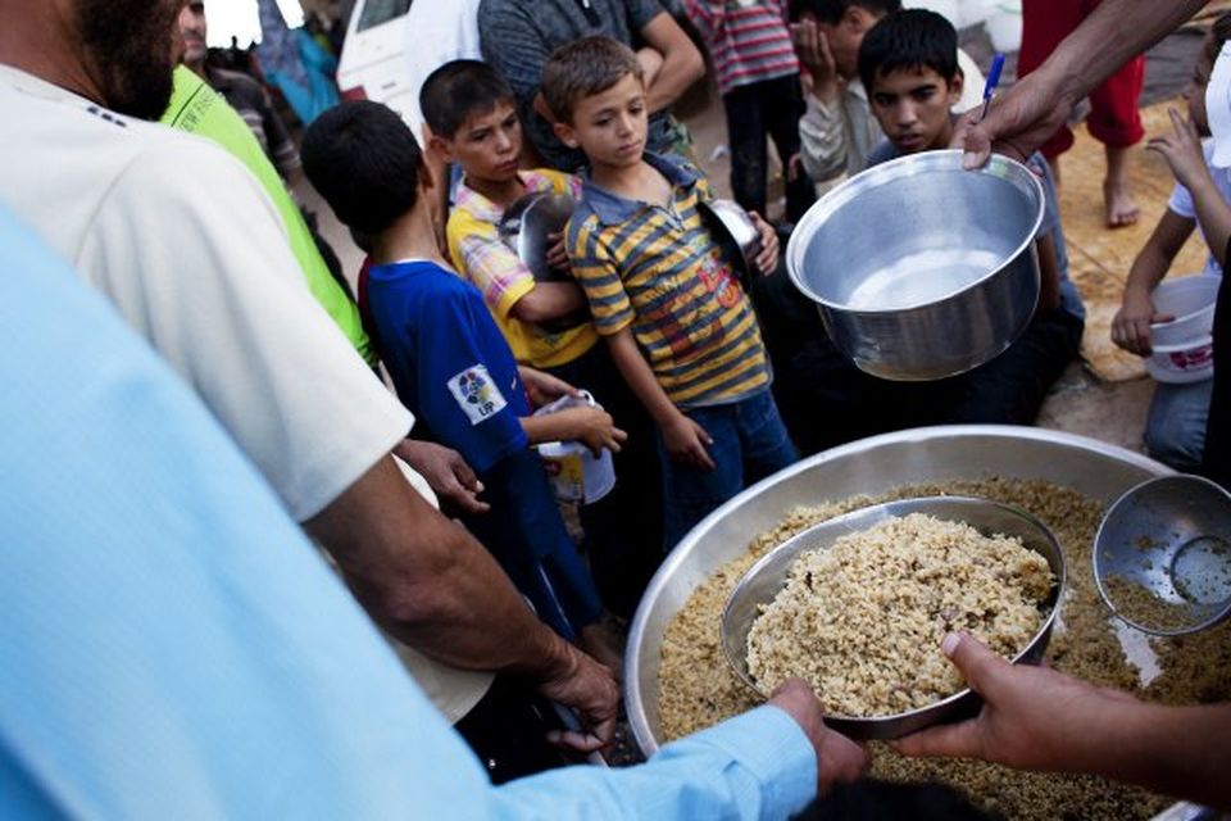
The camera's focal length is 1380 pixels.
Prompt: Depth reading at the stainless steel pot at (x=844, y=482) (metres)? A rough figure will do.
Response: 1.6 meters

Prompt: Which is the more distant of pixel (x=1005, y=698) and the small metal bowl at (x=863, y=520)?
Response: the small metal bowl at (x=863, y=520)

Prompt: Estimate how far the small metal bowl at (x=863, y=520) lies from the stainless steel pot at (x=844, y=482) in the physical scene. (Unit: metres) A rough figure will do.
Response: 0.1 meters

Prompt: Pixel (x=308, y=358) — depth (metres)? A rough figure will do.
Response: 1.0 meters

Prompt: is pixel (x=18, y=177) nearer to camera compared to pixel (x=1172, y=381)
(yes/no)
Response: yes

